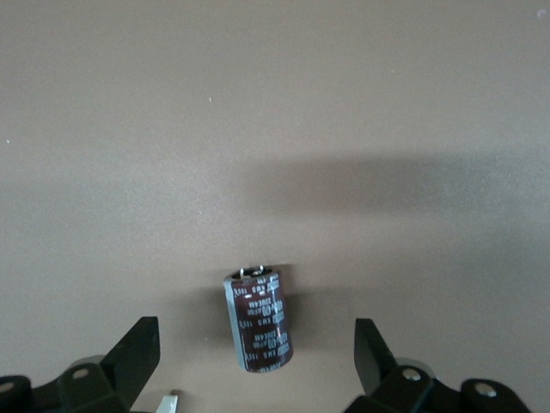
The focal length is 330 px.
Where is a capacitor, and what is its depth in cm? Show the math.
Pixel: (256, 307)
Edge pixels: (250, 269), (268, 371)
Size in the image = sqrt((268 - 250)^2 + (371 - 269)^2) = 104 px
Actual size ≈ 5.1 cm
Distance = focal length * actual size / size in the image = 330 * 5.1 / 104 = 16.2 cm
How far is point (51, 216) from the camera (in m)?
0.19
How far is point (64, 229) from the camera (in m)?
0.19
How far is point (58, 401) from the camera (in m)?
0.10
